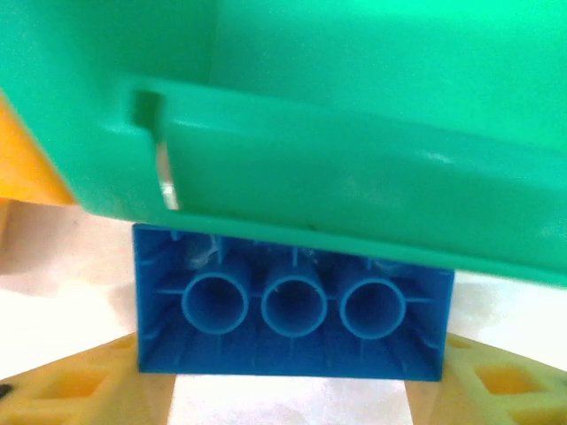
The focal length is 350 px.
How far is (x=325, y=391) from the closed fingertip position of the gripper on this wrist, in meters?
0.019

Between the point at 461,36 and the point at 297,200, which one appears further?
the point at 461,36

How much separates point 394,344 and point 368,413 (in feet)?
0.116

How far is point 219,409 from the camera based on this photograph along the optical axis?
3.92 inches

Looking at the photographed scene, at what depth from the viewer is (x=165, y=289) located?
0.239 feet

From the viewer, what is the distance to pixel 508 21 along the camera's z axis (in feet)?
0.271

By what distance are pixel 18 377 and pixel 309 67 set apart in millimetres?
90

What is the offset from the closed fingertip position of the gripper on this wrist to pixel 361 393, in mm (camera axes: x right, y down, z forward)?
(21, 15, 6)

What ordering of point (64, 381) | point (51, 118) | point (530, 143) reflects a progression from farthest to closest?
point (530, 143)
point (64, 381)
point (51, 118)

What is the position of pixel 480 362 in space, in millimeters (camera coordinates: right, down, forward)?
(41, 30, 71)

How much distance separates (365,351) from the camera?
7.6cm

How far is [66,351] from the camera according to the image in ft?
0.316

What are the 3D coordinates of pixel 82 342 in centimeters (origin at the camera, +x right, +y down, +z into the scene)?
(-5.6, 3.5, 9.6)

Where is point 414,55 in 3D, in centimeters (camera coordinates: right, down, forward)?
(3.2, -3.9, 8.4)

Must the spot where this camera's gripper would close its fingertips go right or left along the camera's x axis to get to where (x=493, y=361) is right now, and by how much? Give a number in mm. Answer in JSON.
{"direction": "right", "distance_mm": 43}

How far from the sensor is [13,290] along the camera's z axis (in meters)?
0.093

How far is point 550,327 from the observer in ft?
0.315

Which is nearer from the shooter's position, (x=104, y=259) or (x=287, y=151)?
(x=287, y=151)

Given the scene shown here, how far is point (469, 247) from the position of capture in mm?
55

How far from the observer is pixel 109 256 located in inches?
3.62

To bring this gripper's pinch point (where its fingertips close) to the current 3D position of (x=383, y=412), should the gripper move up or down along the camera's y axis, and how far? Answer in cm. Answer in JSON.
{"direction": "down", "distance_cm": 2.1}

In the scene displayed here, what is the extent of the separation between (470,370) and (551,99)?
0.069m

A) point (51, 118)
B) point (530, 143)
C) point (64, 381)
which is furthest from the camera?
point (530, 143)

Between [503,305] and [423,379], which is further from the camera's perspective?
[503,305]

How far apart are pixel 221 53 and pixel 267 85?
0.044ft

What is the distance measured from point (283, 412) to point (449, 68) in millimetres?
102
